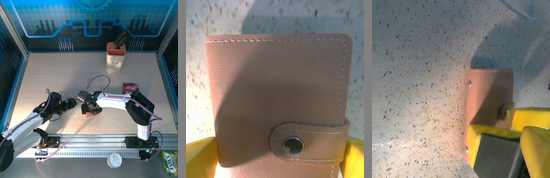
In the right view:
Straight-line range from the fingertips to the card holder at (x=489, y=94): 4 in.
